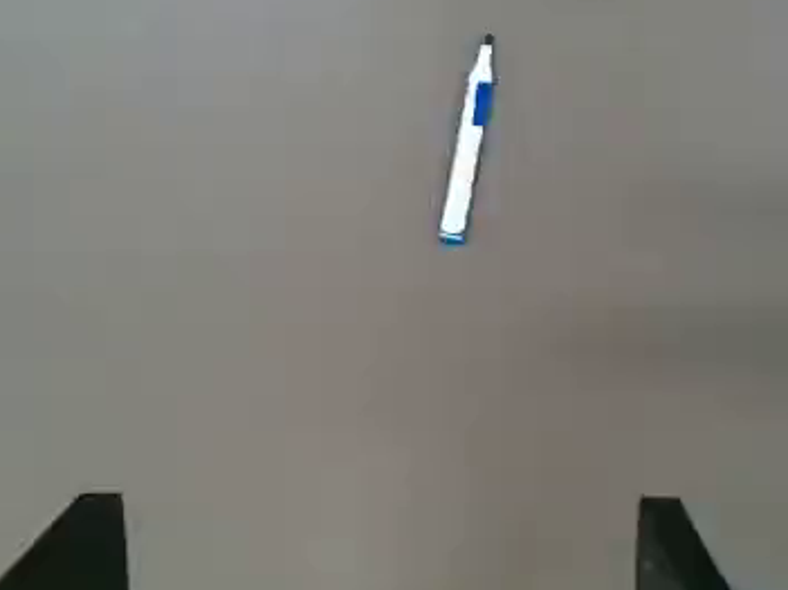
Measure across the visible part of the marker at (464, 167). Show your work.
Real size ≈ 13.4 cm
Edges: (450, 242), (490, 37)
Size in pixels = √((490 − 450)² + (242 − 37)²) = 209 px
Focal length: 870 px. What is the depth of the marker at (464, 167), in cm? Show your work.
Depth = focal length × real size / size in pixels = 870 × 13.4 / 209 = 55.8 cm
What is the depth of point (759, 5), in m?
0.545
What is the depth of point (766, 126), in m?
0.556
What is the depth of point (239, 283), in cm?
59.4
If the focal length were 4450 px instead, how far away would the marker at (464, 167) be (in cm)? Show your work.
Depth = focal length × real size / size in pixels = 4450 × 13.4 / 209 = 285.3 cm
